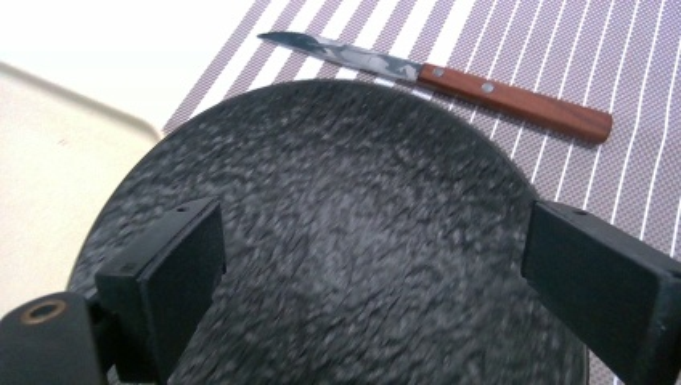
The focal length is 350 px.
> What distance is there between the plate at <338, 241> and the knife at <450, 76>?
10.8 cm
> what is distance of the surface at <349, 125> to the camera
17.5 cm
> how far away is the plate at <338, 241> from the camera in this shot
16.0 cm
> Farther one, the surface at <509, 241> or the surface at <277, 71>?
The surface at <277, 71>
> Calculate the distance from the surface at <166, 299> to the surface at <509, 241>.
13.3 cm
